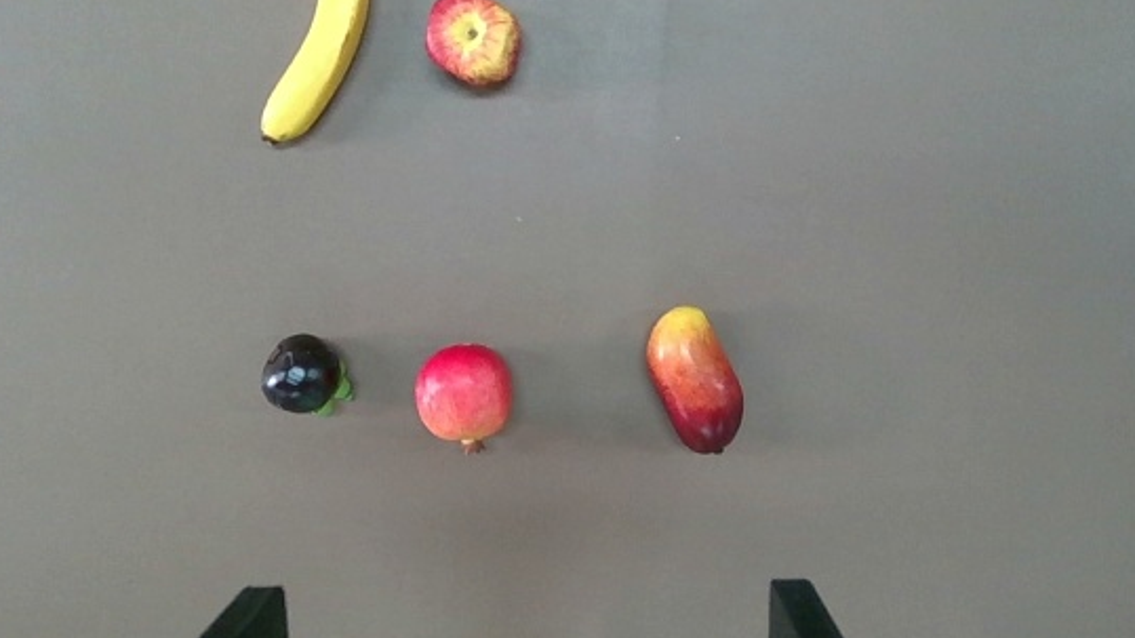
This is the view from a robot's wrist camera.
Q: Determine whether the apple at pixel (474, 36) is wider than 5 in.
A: no
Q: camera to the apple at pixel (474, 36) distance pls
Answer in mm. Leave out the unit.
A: 596
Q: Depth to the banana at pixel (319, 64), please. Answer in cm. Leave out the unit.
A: 62.1
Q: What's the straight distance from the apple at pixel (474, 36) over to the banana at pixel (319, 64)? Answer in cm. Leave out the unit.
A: 12.6
